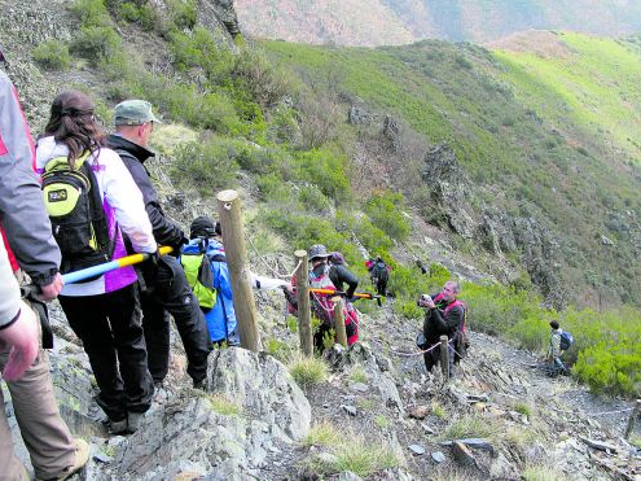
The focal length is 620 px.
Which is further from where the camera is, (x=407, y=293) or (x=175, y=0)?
(x=175, y=0)

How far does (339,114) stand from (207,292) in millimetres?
20349

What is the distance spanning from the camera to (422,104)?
44.5m

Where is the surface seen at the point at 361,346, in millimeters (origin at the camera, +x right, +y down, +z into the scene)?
(391, 998, 5791)

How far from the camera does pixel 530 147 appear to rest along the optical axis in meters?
47.9

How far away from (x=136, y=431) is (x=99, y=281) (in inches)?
37.9

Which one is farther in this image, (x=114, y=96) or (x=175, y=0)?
(x=175, y=0)

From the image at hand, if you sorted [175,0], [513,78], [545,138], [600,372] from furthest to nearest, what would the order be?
[513,78]
[545,138]
[175,0]
[600,372]

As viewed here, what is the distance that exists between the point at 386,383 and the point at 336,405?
0.98m

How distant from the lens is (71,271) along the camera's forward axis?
299 centimetres

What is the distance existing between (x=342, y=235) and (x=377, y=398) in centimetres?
853

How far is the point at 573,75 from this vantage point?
256ft

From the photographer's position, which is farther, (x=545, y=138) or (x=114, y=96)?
(x=545, y=138)

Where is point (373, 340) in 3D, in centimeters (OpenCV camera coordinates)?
(76, 143, 884)

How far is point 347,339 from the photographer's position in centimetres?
629

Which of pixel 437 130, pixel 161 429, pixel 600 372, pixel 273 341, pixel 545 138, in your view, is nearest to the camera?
pixel 161 429

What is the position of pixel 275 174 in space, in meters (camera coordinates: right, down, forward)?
(-0.97, -1.42, 13.36)

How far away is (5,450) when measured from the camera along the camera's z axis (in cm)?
229

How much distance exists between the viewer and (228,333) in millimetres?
4792

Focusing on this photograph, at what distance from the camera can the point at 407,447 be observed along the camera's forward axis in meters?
4.44

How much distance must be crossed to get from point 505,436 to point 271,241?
560 centimetres

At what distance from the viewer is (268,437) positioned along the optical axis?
351 cm

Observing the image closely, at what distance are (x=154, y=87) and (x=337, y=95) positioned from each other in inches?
824
